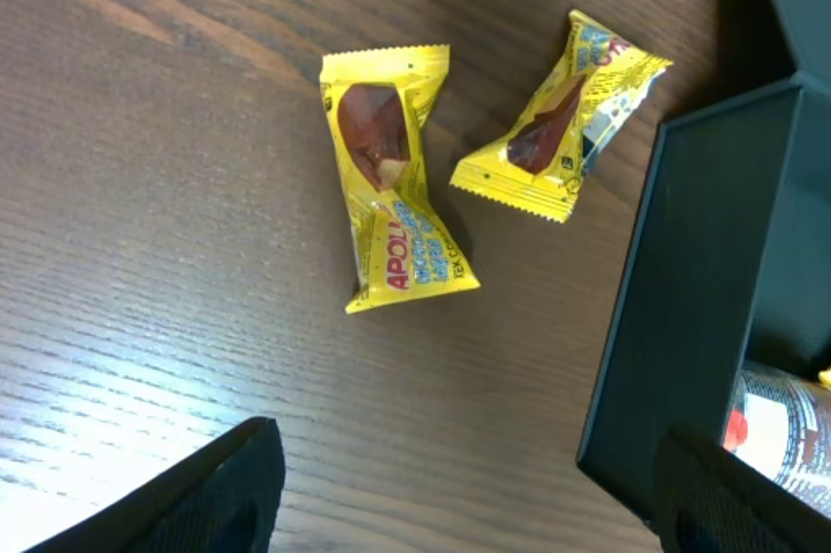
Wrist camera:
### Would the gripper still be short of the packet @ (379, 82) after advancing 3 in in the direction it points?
yep

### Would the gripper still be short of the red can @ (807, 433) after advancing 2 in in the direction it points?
yep

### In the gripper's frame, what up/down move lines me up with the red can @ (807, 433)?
down: 8.8 cm

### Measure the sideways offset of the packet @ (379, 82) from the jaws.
left: 3.4 cm

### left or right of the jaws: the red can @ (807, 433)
right

